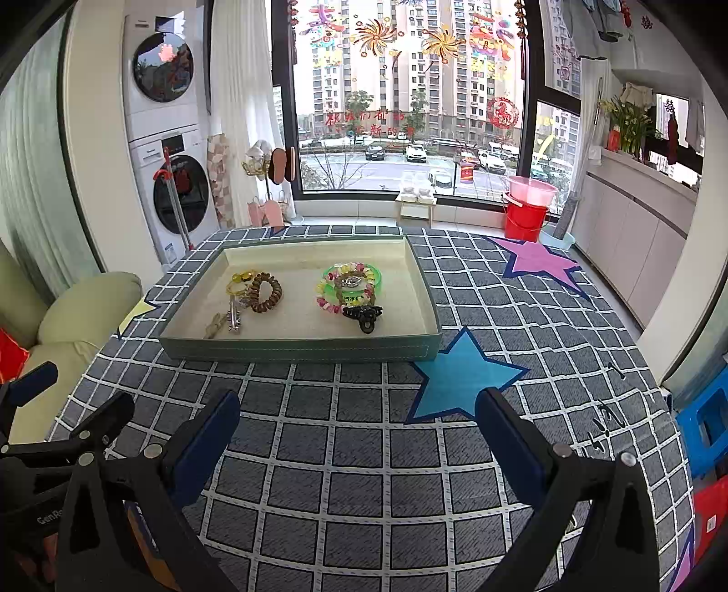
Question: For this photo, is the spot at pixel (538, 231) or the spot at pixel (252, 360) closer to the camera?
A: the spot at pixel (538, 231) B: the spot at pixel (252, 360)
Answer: B

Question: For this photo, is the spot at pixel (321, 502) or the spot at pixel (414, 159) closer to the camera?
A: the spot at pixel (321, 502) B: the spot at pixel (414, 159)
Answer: A

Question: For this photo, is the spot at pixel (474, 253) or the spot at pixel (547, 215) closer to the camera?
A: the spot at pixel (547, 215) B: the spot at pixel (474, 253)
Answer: B

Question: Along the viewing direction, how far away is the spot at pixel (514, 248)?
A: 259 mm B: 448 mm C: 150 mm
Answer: B

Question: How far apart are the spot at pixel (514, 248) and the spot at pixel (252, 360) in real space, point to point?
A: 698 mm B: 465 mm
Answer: B

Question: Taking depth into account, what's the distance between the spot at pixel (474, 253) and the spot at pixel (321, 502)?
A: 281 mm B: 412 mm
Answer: B

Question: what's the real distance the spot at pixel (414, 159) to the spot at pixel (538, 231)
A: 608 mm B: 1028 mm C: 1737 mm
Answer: B

